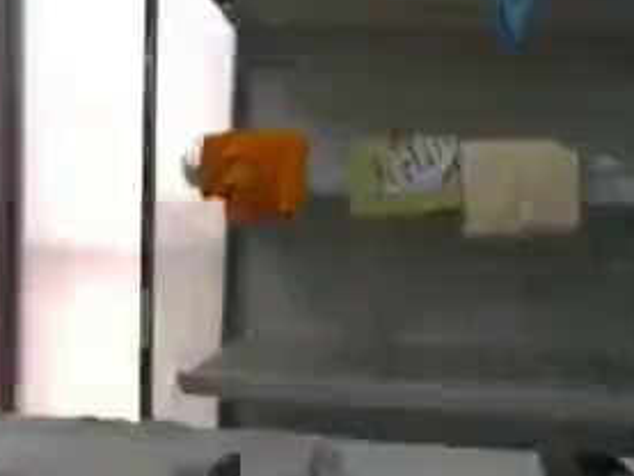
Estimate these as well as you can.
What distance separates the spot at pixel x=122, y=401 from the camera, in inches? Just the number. 80.9
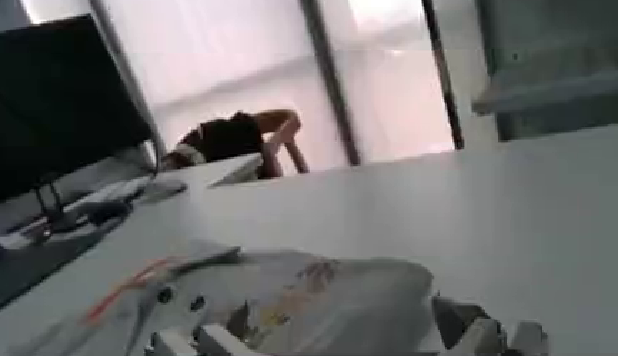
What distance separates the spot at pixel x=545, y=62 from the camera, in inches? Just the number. 47.8
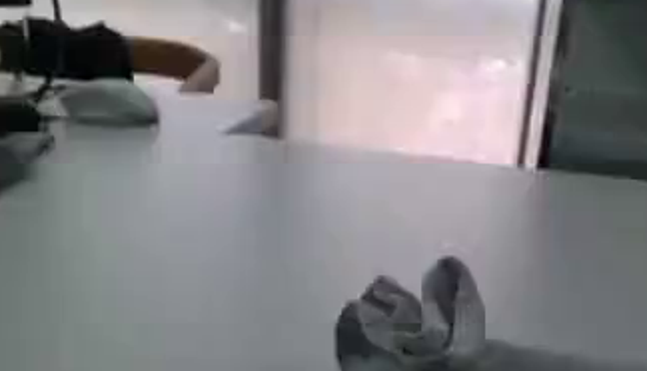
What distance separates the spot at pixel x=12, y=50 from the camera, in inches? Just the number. 64.4
